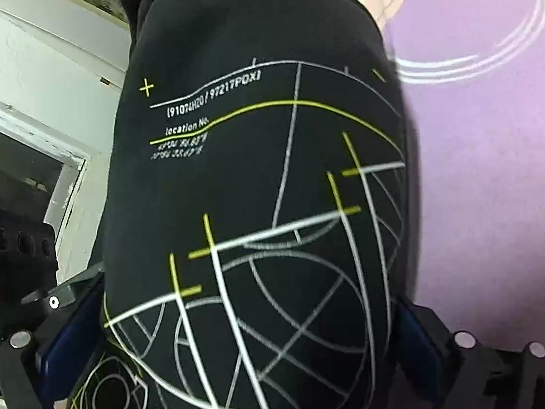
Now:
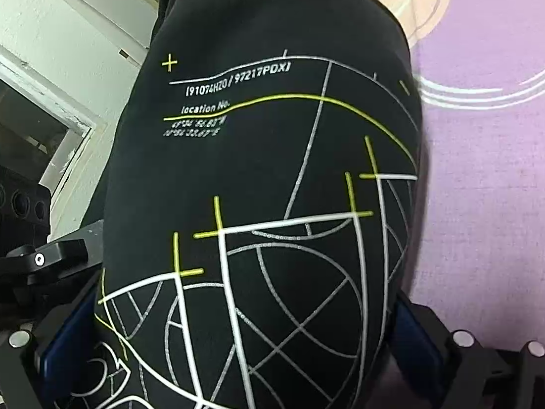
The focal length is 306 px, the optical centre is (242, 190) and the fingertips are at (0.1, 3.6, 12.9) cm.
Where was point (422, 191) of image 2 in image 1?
[412, 176]
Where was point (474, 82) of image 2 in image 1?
[449, 53]
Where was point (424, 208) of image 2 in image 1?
[418, 192]
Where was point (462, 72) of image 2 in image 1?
[435, 46]
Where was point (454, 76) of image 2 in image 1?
[428, 50]
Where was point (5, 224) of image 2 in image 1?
[13, 267]
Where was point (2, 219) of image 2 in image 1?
[9, 263]
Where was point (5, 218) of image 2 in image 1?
[12, 261]
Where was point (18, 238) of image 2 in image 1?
[29, 283]
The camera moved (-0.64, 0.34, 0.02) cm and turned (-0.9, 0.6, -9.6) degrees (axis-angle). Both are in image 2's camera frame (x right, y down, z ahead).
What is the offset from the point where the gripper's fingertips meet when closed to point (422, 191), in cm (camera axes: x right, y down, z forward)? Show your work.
In image 1: (412, 176)
Lens distortion: too large to triangulate
Depth by eye ≈ 11.5 cm
Right of the camera ≈ 7.7 cm
Down from the camera ≈ 0.1 cm
From the fingertips = (right, down, depth) − fingertips = (7.7, 0.1, 11.5) − (0.1, 3.6, 12.9) = (7.6, -3.5, -1.4) cm
Between the fingers? no
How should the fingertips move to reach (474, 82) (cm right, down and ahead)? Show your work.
In image 1: (449, 53)
Lens distortion: too large to triangulate
Depth by eye ≈ 11.4 cm
Right of the camera ≈ 11.8 cm
Down from the camera ≈ -5.4 cm
From the fingertips = (right, down, depth) − fingertips = (11.8, -5.4, 11.4) − (0.1, 3.6, 12.9) = (11.7, -9.0, -1.5) cm
Between the fingers? no
